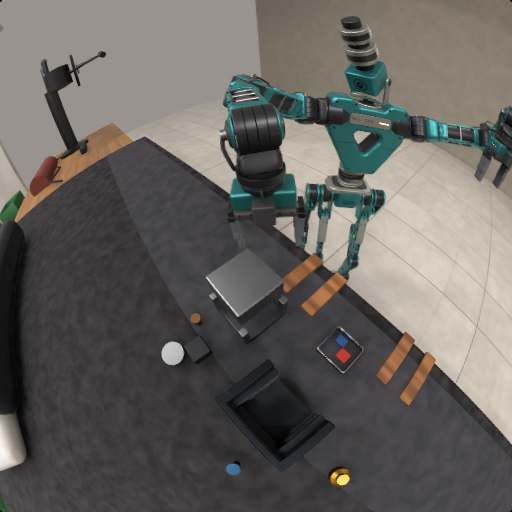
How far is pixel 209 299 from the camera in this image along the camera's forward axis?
1.840 feet

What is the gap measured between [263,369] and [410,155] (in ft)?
14.188

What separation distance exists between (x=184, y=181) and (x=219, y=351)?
77.9 centimetres

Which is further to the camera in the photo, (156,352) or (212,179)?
(212,179)

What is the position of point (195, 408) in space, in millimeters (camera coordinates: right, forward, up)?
(-137, 394, -345)

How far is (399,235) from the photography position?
5.916 ft

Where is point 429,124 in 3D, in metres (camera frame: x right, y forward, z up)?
(0.636, 0.509, 0.482)

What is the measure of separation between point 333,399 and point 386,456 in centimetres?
21.2

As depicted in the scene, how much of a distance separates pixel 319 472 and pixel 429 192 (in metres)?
3.287

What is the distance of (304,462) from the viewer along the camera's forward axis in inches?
11.93

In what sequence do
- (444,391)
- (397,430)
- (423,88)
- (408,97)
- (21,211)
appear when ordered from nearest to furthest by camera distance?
(397,430), (444,391), (21,211), (423,88), (408,97)

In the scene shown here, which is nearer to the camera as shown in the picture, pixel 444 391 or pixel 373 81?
pixel 444 391

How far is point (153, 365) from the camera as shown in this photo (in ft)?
1.502

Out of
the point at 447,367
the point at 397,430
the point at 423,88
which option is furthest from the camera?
the point at 423,88

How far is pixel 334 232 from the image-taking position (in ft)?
6.137

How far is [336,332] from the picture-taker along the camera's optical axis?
0.480 meters

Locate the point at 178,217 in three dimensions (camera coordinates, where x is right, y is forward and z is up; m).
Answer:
(-0.293, 0.777, 0.146)

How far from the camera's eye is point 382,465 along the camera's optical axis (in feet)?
0.845

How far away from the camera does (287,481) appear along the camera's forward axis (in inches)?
10.88

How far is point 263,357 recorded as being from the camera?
1.506ft

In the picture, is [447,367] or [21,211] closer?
[447,367]

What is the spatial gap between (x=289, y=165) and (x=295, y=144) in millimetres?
741

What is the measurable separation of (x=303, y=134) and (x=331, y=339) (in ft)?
12.366
